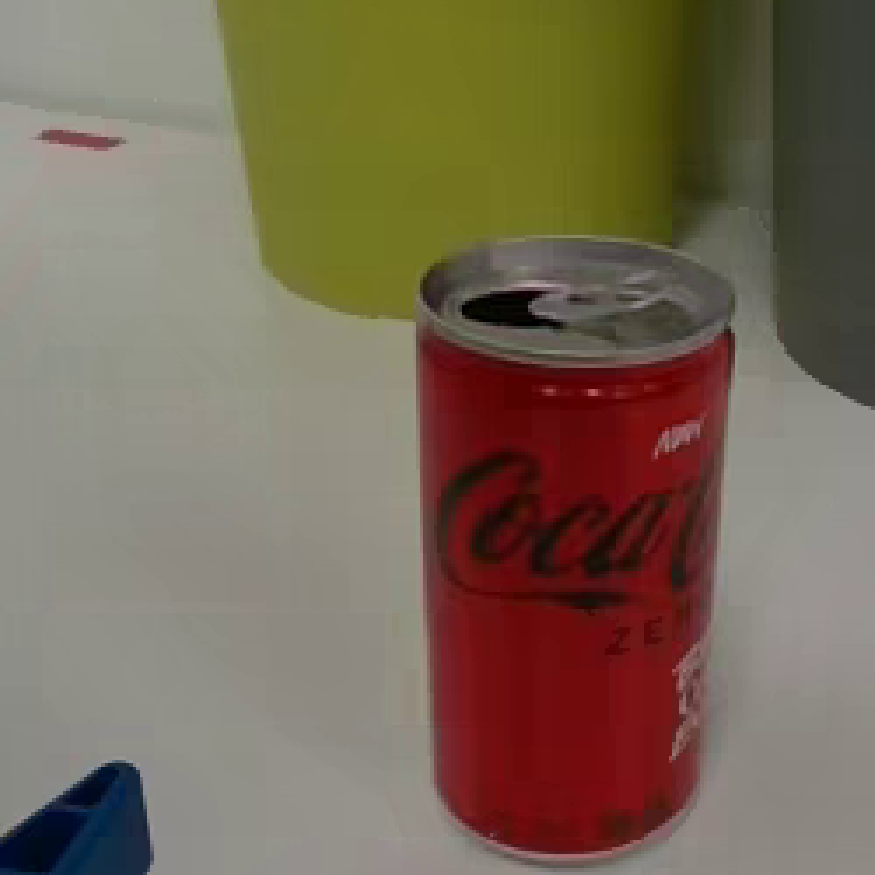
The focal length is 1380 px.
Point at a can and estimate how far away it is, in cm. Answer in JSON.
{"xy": [575, 547], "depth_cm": 21.7}
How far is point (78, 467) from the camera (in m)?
0.37
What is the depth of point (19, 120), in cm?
67.4
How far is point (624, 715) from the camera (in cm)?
23.5
